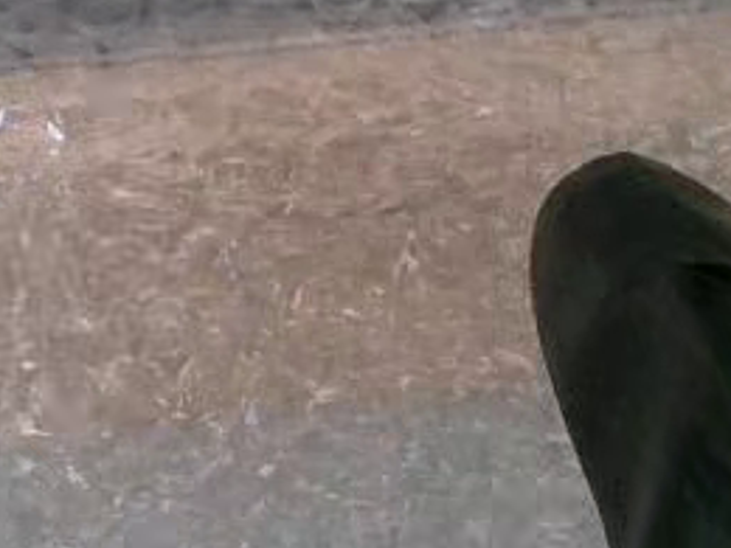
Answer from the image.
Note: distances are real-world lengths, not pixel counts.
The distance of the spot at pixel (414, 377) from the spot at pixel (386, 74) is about 5.1 cm.
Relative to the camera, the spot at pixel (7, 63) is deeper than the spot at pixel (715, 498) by 8.9 cm.
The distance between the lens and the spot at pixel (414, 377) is 19.0 cm.
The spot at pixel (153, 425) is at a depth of 18.7 cm.
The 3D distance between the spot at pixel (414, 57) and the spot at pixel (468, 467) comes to 7.1 cm.
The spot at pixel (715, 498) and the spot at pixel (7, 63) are 12.4 cm apart.
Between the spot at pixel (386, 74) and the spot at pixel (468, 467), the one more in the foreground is the spot at pixel (386, 74).
